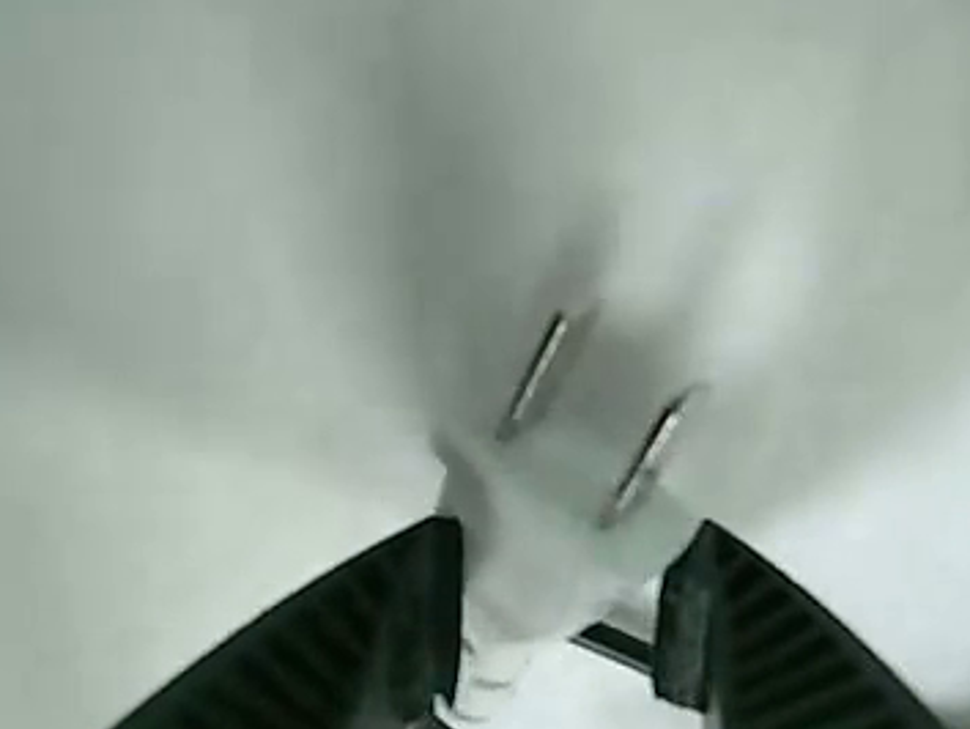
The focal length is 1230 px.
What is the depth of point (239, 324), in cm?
12.3
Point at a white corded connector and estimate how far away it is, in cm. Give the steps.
Location: (571, 519)
Endpoints: (443, 442), (623, 602)
Size in pixels = √((623 − 443)² + (602 − 442)²) = 241 px
Physical size ≈ 2.5 cm
Distance from the camera = focal length × physical size ÷ size in pixels = 1230 × 2.5 ÷ 241 = 12.8 cm
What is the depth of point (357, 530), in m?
0.13
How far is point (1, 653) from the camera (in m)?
0.15
